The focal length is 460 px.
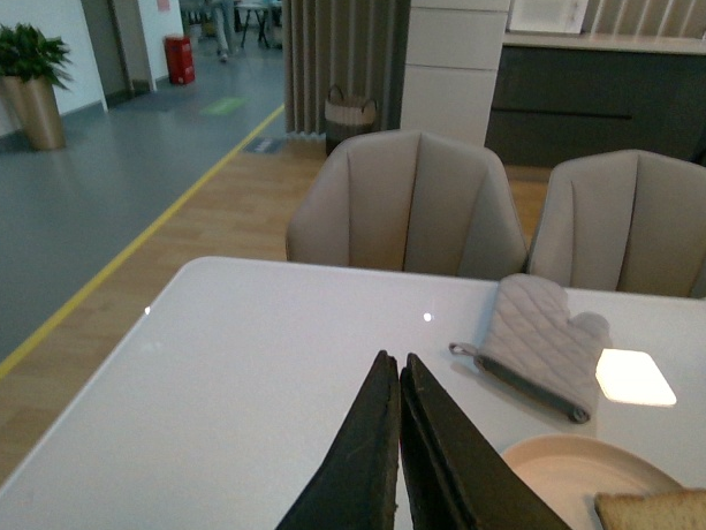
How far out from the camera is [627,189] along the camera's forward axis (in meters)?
0.850

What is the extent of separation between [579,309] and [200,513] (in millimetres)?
593

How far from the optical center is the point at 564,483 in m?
0.443

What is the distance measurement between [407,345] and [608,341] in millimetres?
279

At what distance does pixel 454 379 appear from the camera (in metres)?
0.571

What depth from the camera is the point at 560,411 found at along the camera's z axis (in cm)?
51.9

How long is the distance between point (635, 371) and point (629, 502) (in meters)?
0.227

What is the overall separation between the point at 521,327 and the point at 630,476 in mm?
212

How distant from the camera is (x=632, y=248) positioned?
877mm

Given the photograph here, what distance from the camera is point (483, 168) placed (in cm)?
88.1

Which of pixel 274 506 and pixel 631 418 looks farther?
pixel 631 418

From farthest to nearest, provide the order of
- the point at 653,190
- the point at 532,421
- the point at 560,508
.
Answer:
the point at 653,190, the point at 532,421, the point at 560,508

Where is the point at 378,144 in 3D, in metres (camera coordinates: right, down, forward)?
(0.051, -0.242, 0.927)

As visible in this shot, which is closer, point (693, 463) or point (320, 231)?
point (693, 463)

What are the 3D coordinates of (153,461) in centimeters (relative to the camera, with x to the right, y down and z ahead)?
(-20.6, 20.3, 47.0)

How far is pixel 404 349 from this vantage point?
2.037 feet

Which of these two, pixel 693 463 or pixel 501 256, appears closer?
pixel 693 463

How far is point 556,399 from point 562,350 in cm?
8.4

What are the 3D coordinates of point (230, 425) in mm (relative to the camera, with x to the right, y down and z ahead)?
(-136, 179, 510)

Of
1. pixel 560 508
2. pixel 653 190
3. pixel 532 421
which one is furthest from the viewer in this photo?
pixel 653 190

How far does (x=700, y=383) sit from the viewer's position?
0.571m

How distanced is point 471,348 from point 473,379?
42 mm

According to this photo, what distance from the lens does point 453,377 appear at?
57.5 cm
